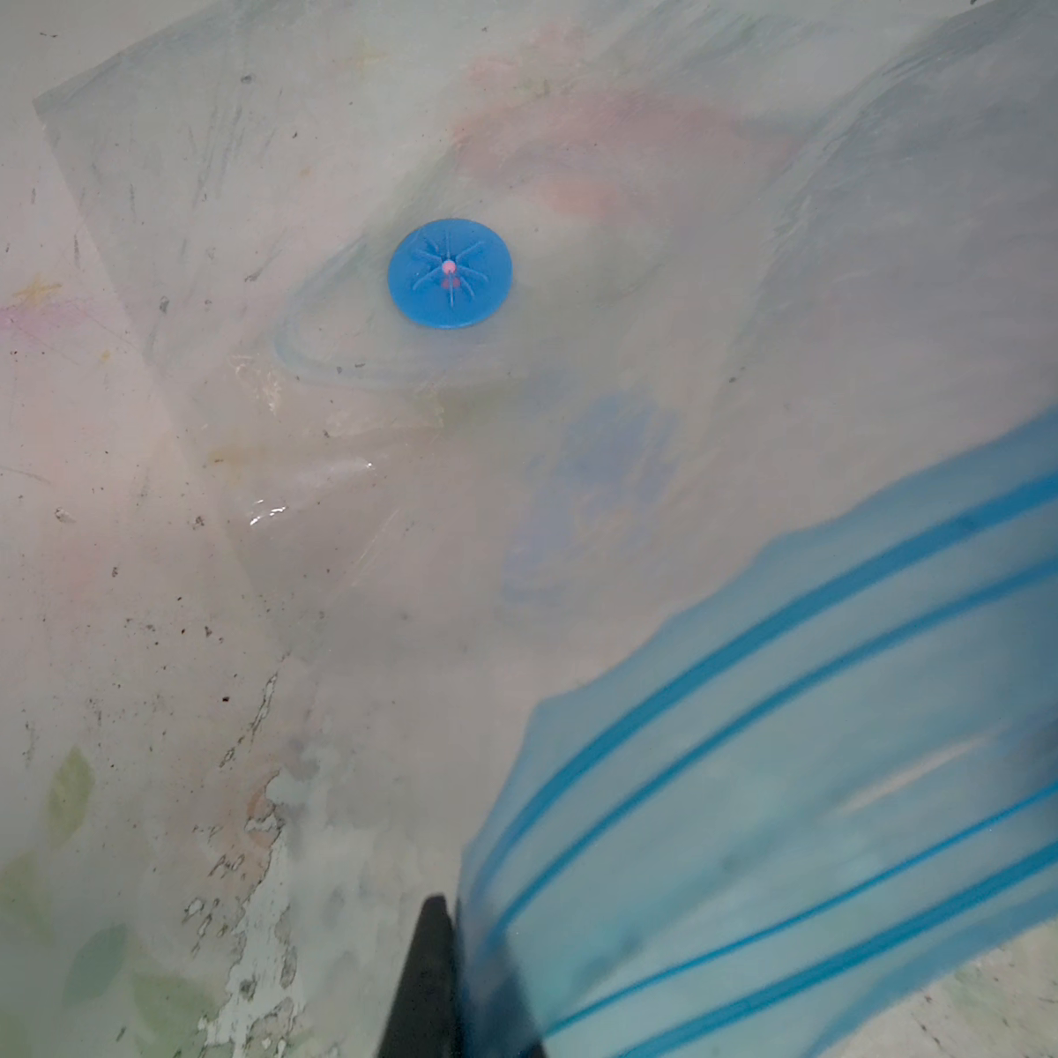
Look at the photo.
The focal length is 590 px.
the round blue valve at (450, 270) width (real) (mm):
54
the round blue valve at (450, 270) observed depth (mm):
259
